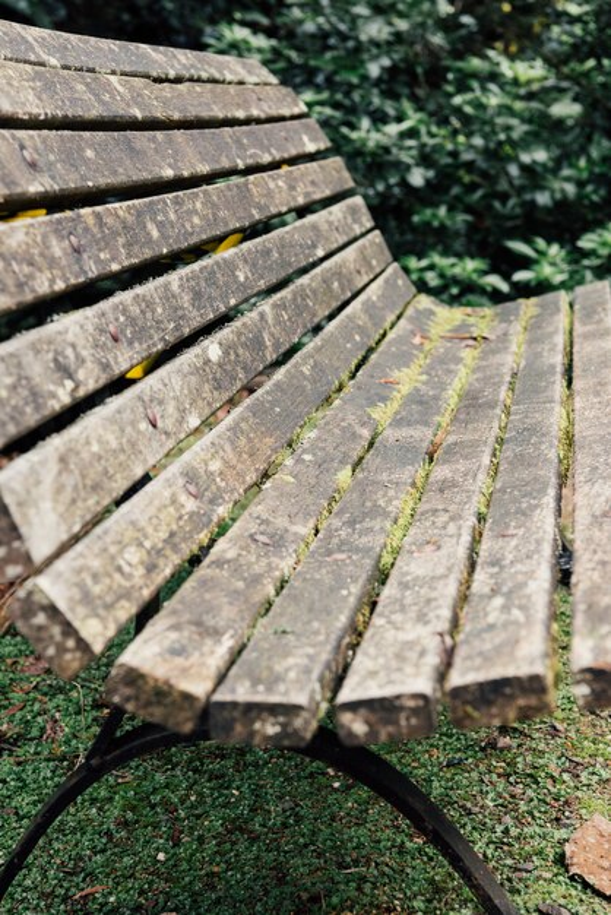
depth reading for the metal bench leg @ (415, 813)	1280 mm
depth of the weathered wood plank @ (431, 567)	1249 mm
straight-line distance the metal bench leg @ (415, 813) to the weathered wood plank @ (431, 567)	237 mm
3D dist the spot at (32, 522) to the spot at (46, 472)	51 mm
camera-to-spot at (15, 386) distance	1132 mm
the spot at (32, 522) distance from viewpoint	1086 mm
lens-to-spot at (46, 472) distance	1119 mm
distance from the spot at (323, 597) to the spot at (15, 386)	326 mm
